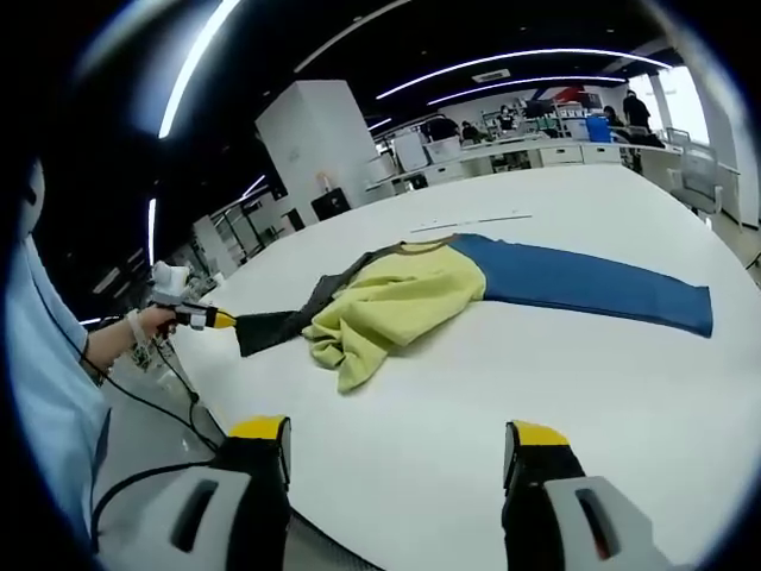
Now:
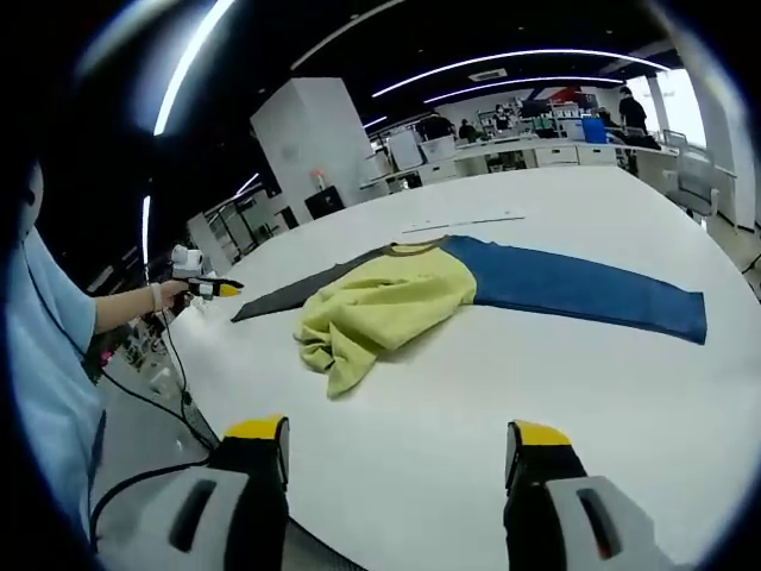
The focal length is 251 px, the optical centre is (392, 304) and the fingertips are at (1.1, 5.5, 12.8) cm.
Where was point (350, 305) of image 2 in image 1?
[360, 301]
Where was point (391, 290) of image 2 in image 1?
[401, 287]
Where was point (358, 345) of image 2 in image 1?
[369, 341]
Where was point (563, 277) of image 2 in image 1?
[570, 273]
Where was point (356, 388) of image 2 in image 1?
[366, 384]
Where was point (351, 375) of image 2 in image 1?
[362, 370]
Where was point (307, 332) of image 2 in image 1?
[317, 329]
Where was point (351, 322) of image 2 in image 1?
[361, 319]
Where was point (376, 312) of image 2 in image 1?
[386, 308]
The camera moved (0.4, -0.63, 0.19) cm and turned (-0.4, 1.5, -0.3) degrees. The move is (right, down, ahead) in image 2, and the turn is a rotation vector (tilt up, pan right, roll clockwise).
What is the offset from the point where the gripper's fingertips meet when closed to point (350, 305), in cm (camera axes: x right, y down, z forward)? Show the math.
Same point in image 1: (360, 301)
Lens distortion: small
Without the rotation = (360, 301) rotated by (0.4, -1.5, 0.3) degrees = (353, 299)
Parallax in y = 299 - 305 = -6 px, too small to triangulate
Estimated depth: about 28.9 cm
Right of the camera: about -5.0 cm
Down from the camera: about 0.0 cm
From the fingertips = (right, down, depth) - fingertips = (-5.0, 0.0, 28.9) - (1.1, 5.5, 12.8) = (-6.1, -5.5, 16.1) cm
Between the fingers? no
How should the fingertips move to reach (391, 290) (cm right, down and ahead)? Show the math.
Same point in image 1: (401, 287)
Lens distortion: small
Without the rotation = (401, 287) rotated by (0.4, -1.5, 0.3) degrees = (395, 285)
Parallax in y = 285 - 290 = -5 px, too small to triangulate
Estimated depth: about 30.3 cm
Right of the camera = (x - centre x) * depth / focal length = (391 - 392) * 30.3 / 251 = -0.1 cm
Down from the camera = (y - centre y) * depth / focal length = (290 - 304) * 30.3 / 251 = -1.7 cm
From the fingertips = (right, down, depth) - fingertips = (-0.1, -1.7, 30.3) - (1.1, 5.5, 12.8) = (-1.2, -7.2, 17.5) cm
Between the fingers? no
